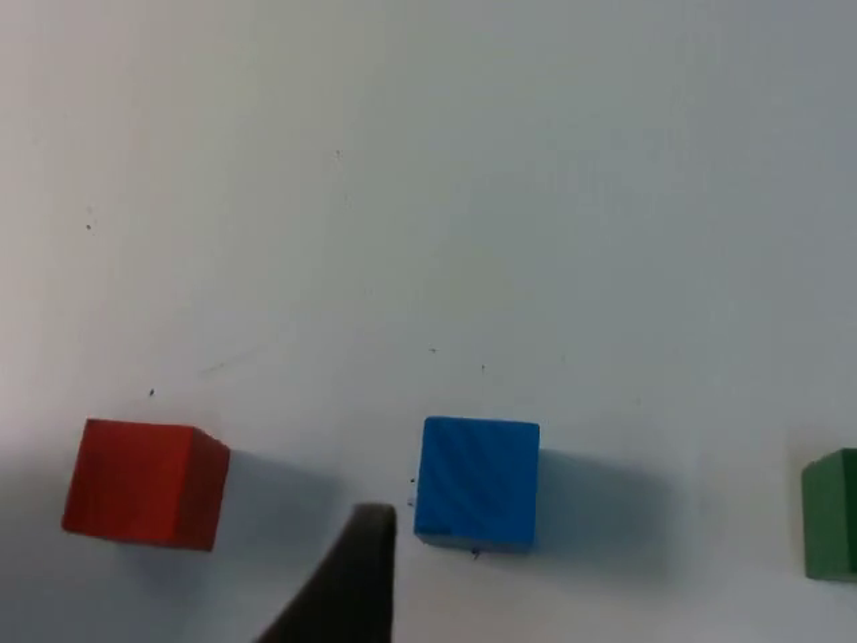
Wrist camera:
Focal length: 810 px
Operator: The red cube at (145, 484): how wide? Measure in inches.
Robot: 2.6
Operator: Distance of the red cube at (145, 484) from the lens? Measure in inches.
Robot: 13.7
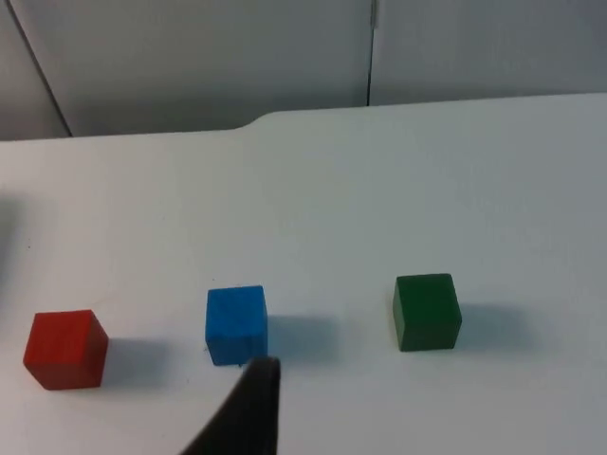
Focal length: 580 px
Operator: The green cube at (426, 312): how wide? Measure in inches.
Robot: 2.5
Operator: Distance of the blue cube at (236, 324) from the lens? Measure in inches.
Robot: 19.1
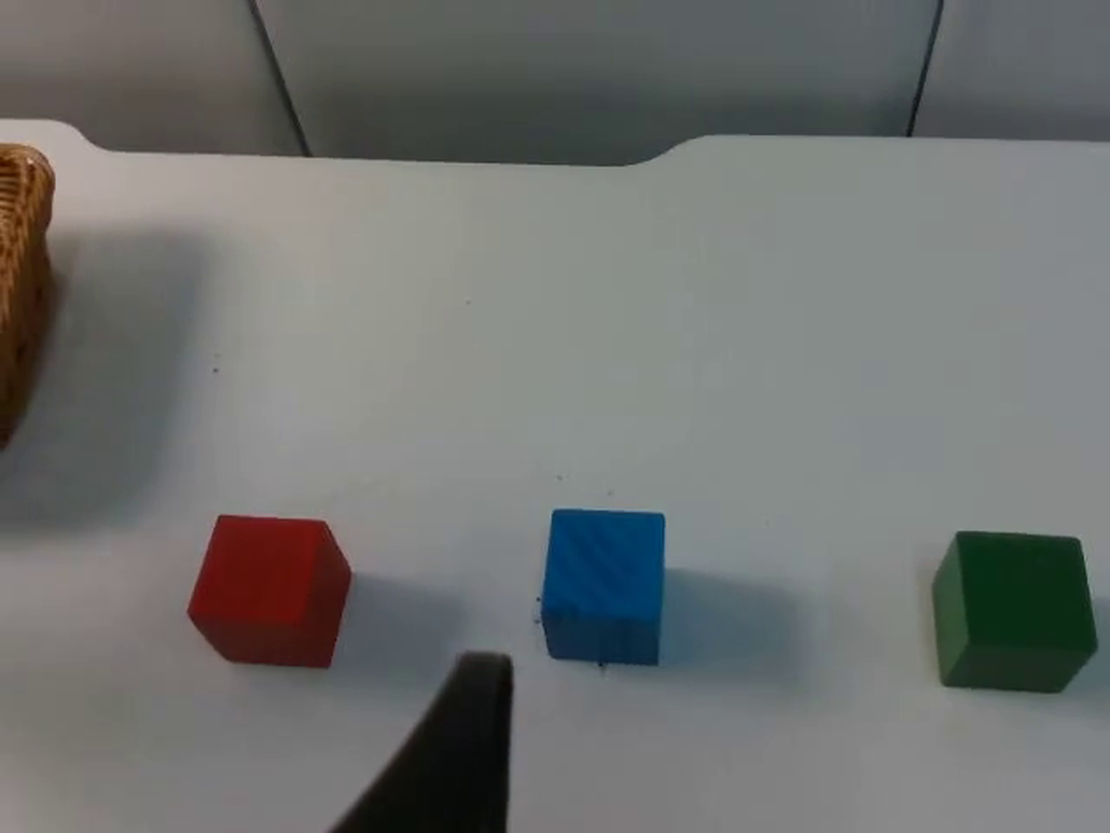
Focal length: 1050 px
Operator: Distance of the blue cube at (607, 585) from the lens? Measure in inches.
Robot: 17.1
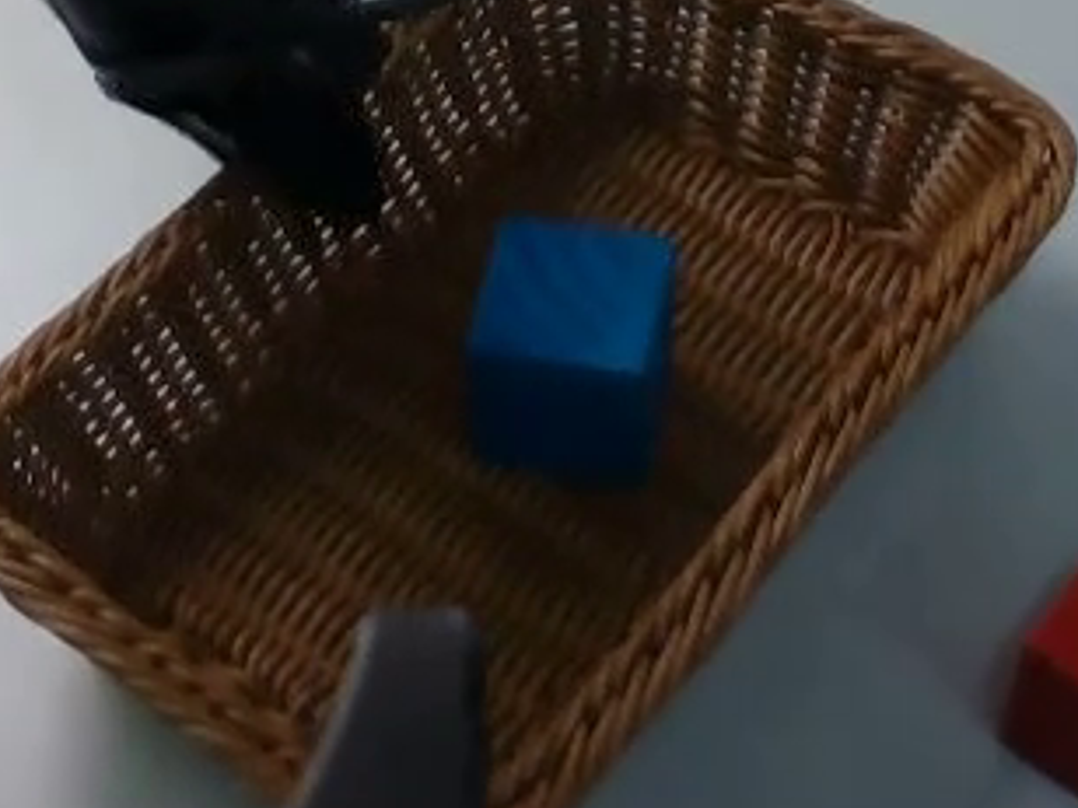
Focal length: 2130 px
Operator: Distance of the basket from the lens? Measure in inches.
Robot: 24.8
